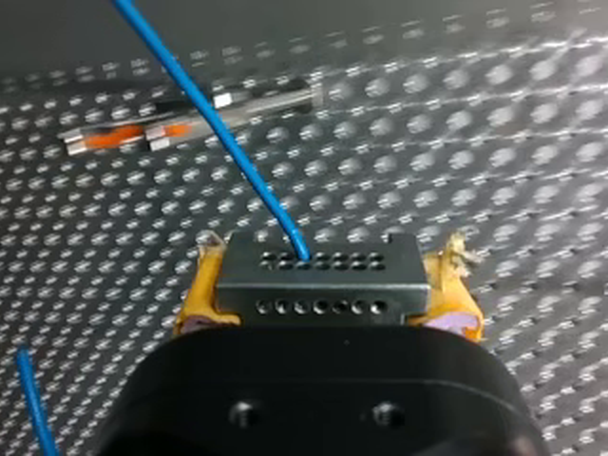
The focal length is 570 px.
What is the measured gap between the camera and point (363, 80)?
0.976 ft

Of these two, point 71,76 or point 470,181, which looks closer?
point 470,181

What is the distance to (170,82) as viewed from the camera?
0.336 metres

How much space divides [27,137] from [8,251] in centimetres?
9.2

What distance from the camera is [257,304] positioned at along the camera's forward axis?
0.381 ft

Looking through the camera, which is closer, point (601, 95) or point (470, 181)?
point (601, 95)

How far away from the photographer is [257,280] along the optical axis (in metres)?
0.116

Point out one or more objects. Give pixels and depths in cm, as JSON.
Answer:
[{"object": "connector", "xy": [322, 276], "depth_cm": 11.6}]

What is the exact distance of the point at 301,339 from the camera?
0.277 feet

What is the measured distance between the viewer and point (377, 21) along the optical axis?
286mm

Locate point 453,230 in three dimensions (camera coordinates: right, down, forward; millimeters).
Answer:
(81, 2, 306)

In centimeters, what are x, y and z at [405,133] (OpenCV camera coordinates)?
(5.4, -5.0, 29.9)

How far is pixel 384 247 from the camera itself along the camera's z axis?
125mm

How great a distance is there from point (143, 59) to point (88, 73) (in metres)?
0.040

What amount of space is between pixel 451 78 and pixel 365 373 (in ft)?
0.770

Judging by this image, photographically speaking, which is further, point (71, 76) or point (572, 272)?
point (71, 76)

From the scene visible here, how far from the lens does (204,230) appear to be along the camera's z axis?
0.360 m

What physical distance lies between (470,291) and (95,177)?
0.245 m
